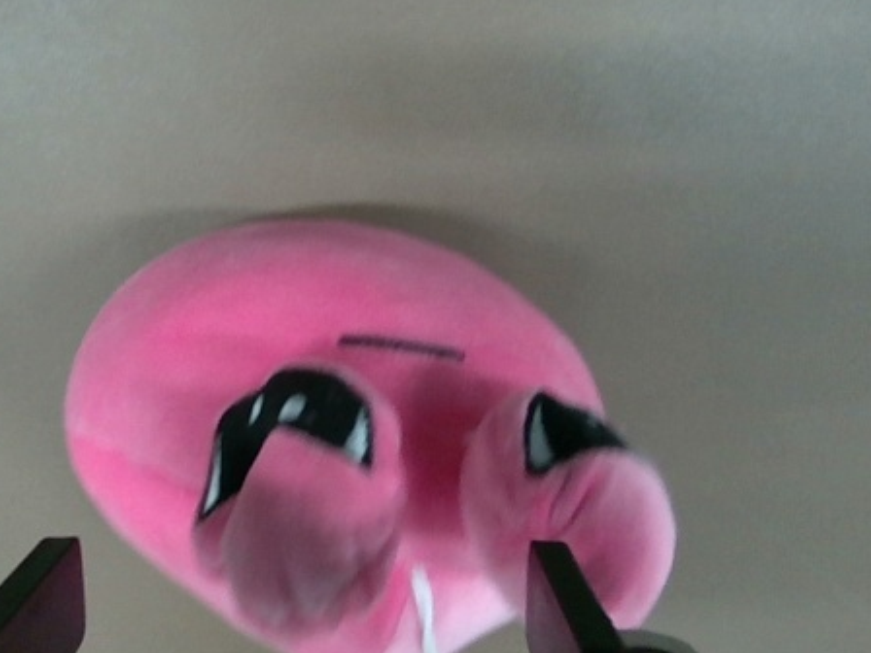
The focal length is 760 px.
> If the pink toy near (327,418) started tipping sideways toward the black eye near (560,432), which side of the pink toy near (327,418), right or left as the camera sees it, would need a brace?
Right.
> A tight bounding box around the pink toy near (327,418) must grow to also include the black eye near (560,432). Which side edge has to be pushed outward, the right or left one?
Right.
